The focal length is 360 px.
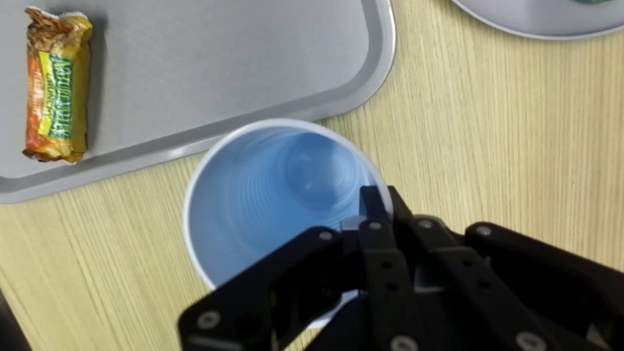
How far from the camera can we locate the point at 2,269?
36.9cm

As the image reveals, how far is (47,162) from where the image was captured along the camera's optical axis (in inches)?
11.90

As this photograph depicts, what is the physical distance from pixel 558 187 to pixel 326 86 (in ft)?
0.740

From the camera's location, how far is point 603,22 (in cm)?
26.8

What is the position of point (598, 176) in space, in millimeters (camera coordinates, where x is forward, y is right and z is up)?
(313, 249, -4)

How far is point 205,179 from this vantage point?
0.172 metres

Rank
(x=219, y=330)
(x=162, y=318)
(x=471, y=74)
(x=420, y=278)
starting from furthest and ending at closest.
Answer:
(x=162, y=318)
(x=471, y=74)
(x=420, y=278)
(x=219, y=330)

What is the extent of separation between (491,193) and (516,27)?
0.458ft

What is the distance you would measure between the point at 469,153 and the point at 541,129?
0.062 metres

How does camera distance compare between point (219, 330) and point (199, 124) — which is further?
point (199, 124)

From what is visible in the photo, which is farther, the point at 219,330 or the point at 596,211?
the point at 596,211

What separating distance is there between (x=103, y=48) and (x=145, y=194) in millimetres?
132

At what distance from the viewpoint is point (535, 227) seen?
12.96 inches

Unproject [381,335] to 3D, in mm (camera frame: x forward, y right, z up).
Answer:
(71, 13, -33)

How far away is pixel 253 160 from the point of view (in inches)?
8.34

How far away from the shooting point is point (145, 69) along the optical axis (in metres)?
0.299

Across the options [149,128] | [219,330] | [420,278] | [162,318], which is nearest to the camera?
[219,330]

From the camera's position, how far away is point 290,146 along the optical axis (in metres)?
0.241

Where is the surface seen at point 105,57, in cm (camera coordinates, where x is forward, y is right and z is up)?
(29.8, -17.6, 9.5)

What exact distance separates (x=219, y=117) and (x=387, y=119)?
145 mm

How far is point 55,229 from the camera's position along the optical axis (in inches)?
13.85

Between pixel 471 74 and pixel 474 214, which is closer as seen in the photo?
pixel 471 74

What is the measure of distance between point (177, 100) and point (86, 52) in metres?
0.076
